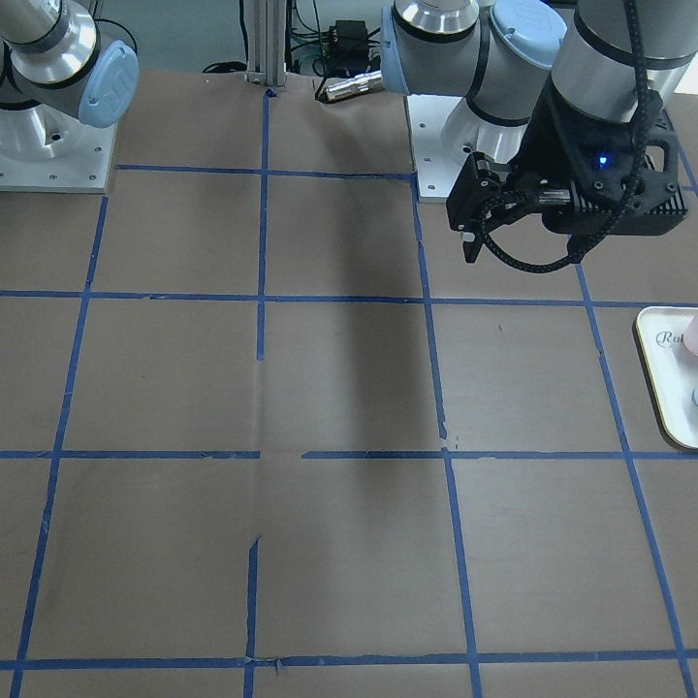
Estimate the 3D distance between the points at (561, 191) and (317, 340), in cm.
55.6
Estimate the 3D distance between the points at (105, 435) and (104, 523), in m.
0.113
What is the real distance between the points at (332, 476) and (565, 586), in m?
0.302
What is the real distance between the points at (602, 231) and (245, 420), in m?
0.557
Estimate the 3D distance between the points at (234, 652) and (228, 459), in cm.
22.4
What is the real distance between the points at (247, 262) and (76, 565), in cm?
47.2
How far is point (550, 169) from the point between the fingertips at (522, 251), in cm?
12.5
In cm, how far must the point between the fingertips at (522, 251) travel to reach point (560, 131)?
15.7
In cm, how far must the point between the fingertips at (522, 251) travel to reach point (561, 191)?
17.2
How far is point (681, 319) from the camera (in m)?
0.980
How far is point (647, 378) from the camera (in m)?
0.934
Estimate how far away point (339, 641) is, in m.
0.748
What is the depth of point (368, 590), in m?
0.776
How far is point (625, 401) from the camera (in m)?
0.910
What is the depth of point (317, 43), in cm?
224.4
